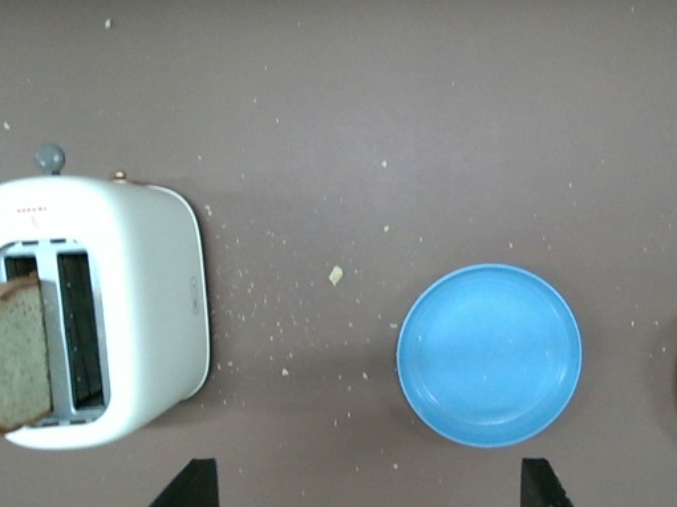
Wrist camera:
**Which horizontal direction in the frame leads the toaster to the blue plate at (489,349)?**
Right

**quick one: in the image, would the toaster go down or up to get to the blue plate at (489,349)?**
Down

**Is advancing the gripper 200 millimetres too little to take its fingertips up to the toaster? Yes or no?**
Yes

